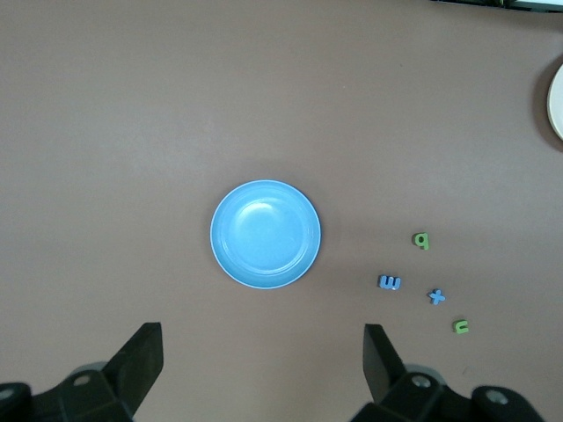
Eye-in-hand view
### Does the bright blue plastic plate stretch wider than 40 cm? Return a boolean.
False

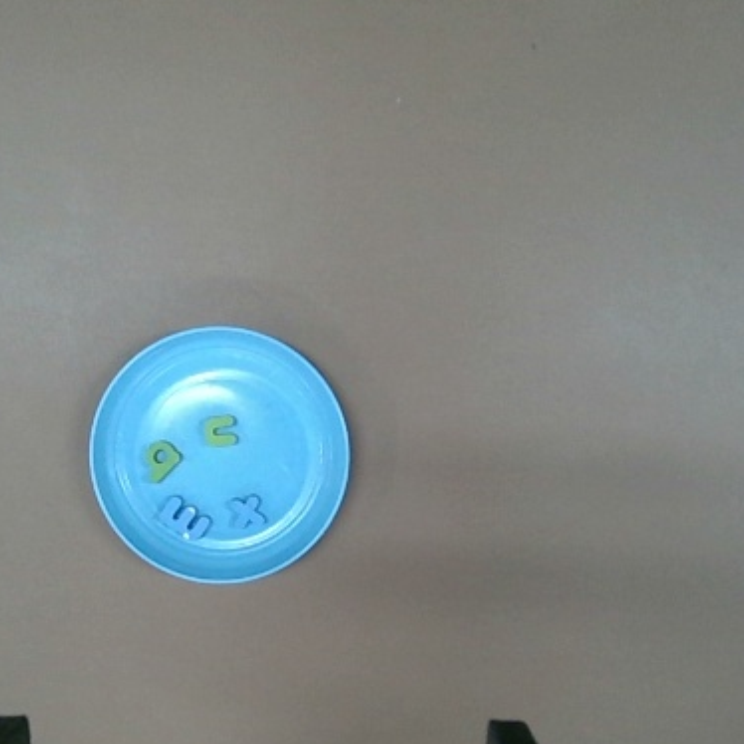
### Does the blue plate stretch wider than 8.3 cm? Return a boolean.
True

